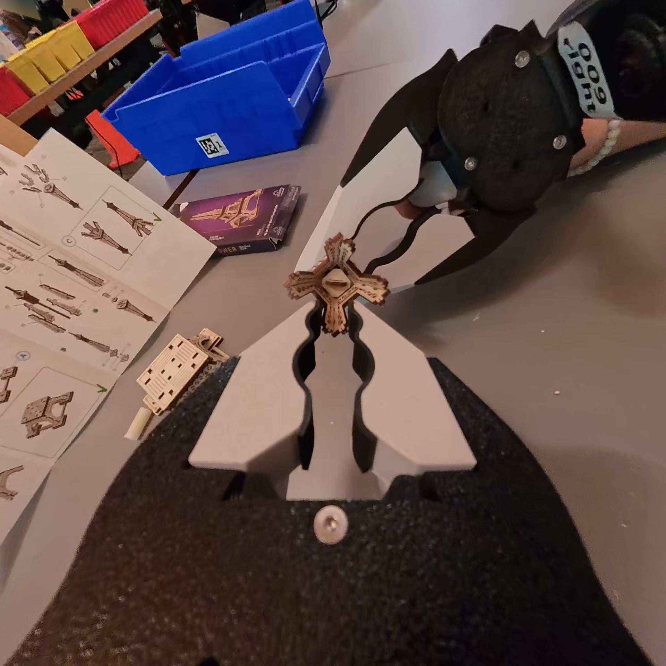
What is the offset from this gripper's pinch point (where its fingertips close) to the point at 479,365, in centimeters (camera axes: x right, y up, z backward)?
(9.8, -3.6, -3.4)

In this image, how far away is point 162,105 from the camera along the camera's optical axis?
37.4 cm

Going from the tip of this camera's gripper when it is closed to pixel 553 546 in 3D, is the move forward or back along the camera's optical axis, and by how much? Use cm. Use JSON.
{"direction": "back", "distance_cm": 10.2}

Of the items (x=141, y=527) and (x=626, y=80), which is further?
(x=626, y=80)

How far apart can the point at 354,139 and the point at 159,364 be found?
363mm

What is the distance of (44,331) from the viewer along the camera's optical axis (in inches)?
9.60

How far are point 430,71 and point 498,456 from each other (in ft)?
0.53

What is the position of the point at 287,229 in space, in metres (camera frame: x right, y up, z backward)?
(-0.052, 0.119, -0.319)

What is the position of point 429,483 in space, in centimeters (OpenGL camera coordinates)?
(2.1, -3.3, -6.1)

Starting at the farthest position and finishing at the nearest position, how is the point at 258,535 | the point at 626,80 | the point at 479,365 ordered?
the point at 479,365
the point at 626,80
the point at 258,535

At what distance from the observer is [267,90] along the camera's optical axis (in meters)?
0.34

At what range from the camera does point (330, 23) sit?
2.226 ft

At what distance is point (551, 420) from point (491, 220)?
0.12 meters

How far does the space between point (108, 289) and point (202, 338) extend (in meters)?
0.11

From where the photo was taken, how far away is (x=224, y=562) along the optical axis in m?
0.04

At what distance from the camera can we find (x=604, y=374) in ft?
0.54

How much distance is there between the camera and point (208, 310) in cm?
28.9

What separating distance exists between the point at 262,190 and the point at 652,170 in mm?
363

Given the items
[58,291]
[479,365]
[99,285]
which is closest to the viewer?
[479,365]

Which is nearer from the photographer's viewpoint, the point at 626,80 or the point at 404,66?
the point at 626,80

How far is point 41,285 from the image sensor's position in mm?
244

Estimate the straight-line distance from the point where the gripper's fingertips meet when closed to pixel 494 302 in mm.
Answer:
130

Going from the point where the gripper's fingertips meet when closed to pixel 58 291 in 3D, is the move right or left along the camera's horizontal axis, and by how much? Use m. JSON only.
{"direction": "left", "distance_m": 0.245}

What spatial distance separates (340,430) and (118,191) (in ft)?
1.02

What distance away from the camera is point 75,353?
0.839ft

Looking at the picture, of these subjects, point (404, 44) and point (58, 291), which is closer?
point (58, 291)

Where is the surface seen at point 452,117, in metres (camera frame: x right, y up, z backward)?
(0.056, 0.101, -0.131)
